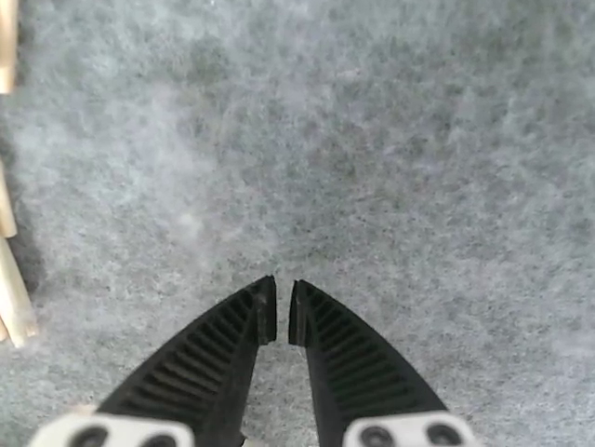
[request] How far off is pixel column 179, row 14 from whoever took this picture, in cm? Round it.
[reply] Roughly 11 cm.
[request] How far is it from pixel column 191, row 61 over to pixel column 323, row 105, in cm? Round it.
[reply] Roughly 4 cm.
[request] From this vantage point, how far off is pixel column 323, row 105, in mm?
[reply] Roughly 113 mm.
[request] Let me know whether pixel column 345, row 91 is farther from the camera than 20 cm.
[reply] No.
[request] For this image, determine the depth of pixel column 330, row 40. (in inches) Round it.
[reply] Roughly 4 in.
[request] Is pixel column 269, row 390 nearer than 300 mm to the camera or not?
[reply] Yes.
